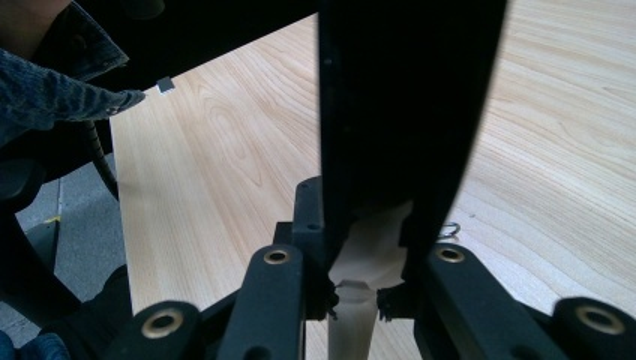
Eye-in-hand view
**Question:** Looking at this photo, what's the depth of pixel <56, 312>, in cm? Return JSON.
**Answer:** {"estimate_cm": 35.3}

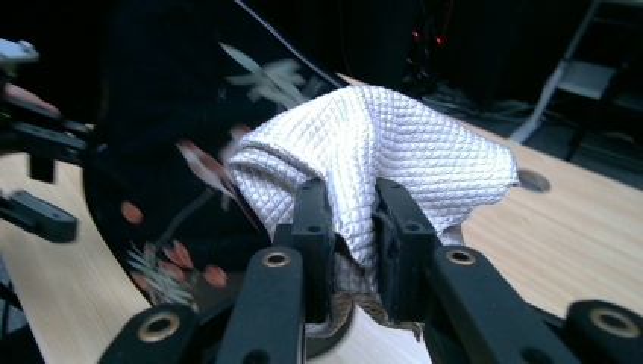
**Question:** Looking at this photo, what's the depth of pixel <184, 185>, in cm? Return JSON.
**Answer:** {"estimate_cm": 19.9}

